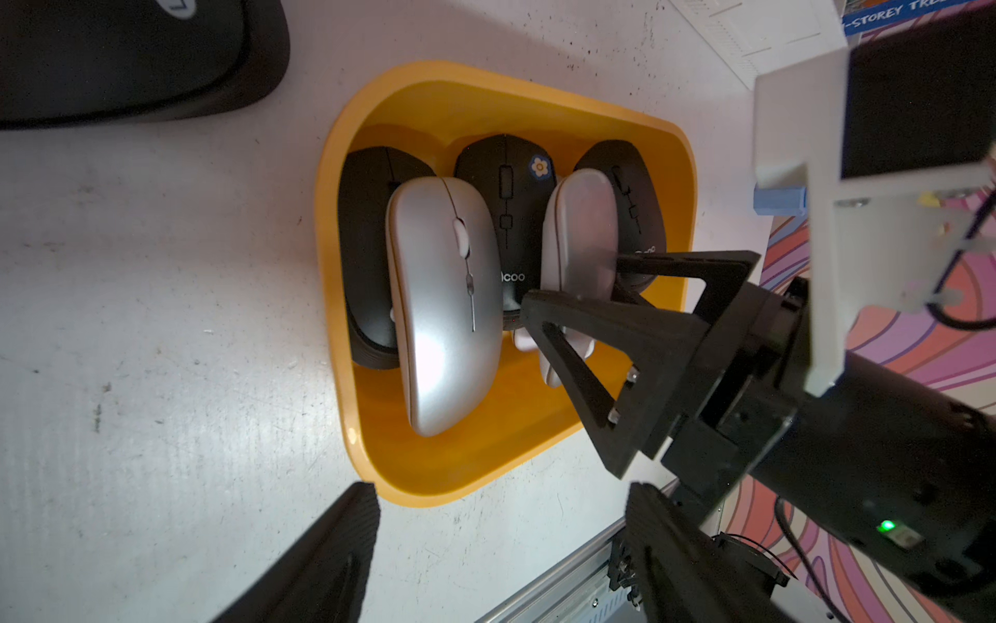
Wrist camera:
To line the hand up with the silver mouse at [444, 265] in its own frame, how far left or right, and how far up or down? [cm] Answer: left: 2.2 and up: 3.9
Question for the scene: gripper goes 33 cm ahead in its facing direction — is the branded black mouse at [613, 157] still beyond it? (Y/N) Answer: N
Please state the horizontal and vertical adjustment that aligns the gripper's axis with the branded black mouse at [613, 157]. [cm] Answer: right: 6.8 and up: 6.9
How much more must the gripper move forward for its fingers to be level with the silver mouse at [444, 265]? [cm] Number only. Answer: 7.0
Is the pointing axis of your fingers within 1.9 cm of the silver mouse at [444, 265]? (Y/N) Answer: N
